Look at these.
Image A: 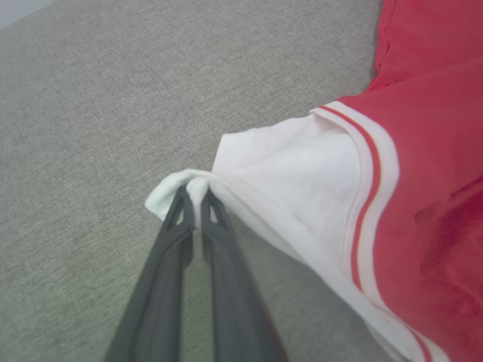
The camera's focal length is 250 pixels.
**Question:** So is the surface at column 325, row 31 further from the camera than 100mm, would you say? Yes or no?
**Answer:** yes

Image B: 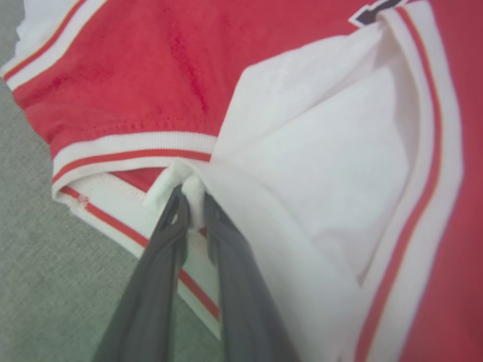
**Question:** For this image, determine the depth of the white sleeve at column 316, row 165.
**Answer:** 103mm

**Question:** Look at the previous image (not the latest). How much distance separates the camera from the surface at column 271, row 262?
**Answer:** 131mm

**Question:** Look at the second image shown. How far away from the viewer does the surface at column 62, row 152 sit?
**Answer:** 103mm

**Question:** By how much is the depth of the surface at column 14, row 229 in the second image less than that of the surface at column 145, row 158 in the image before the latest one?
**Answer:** 41mm

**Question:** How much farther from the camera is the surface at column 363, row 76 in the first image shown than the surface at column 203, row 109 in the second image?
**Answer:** 61mm

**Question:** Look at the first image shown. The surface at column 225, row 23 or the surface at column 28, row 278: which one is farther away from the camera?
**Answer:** the surface at column 225, row 23

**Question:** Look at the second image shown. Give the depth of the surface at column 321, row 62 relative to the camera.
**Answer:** 109mm

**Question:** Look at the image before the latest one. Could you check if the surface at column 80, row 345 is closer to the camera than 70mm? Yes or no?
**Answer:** no

